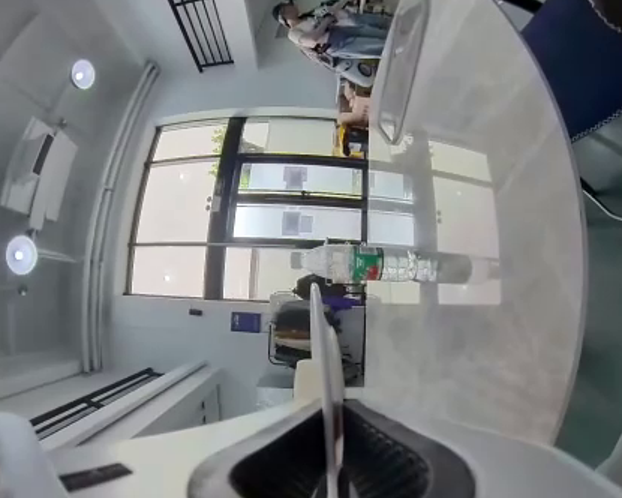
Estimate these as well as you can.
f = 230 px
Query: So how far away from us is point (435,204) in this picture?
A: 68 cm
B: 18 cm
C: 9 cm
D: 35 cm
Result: D
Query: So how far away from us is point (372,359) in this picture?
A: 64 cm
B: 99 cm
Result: A
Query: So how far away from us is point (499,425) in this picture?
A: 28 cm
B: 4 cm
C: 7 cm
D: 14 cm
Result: D
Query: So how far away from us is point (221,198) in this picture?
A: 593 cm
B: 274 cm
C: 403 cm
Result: C
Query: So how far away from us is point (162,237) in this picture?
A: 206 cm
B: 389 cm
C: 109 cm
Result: B
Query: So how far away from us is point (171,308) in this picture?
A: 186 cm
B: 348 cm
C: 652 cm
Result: B
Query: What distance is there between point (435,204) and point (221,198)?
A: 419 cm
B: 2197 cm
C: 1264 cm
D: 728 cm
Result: A
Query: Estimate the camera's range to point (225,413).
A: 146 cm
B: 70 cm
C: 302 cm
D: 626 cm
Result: C
